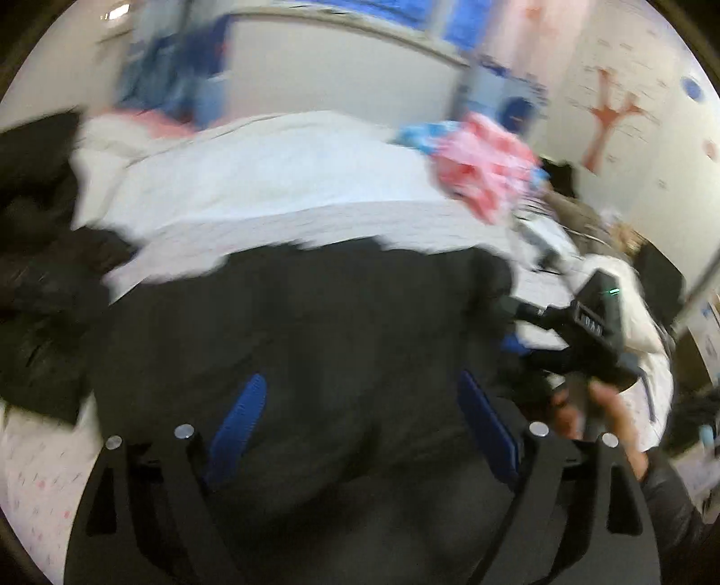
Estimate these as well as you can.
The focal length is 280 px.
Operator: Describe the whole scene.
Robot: Dark fabric is laid out across a bed with pale bedding, and more dark clothing is piled on the left. A person's hand holds a black device on the right, near assorted clutter, while two black gripper fingers with blue strips reach in from the bottom. Behind the bed are blue curtains, a window and a wall with a reddish tree decoration.
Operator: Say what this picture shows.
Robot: A blurry view of a bedroom shows dark clothing spread on a bed, with gripper fingers at the bottom and a hand holding a black device on the right.
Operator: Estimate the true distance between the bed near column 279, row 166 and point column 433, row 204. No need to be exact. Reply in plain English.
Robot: The distance is about 37 cm.
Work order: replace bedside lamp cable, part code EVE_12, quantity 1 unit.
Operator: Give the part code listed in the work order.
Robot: EVE_12
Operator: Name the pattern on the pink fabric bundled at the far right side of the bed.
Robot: Spotted
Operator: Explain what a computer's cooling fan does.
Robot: It moves air through the computer to carry heat away from its components.
